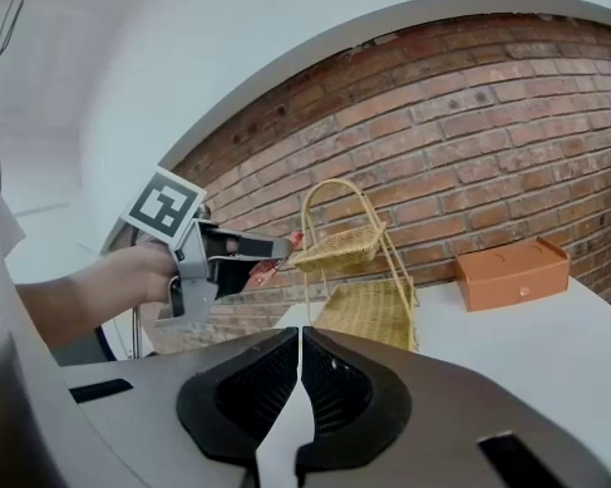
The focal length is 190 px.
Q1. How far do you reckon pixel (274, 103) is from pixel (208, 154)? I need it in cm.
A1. Around 33.6 cm.

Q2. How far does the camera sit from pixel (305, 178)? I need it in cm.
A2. Around 53.9 cm.

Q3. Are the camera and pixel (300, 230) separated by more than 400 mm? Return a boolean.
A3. True

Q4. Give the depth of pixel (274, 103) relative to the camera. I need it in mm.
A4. Around 505 mm.

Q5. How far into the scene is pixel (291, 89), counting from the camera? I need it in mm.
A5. Around 472 mm.

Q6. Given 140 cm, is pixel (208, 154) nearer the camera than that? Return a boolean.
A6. True

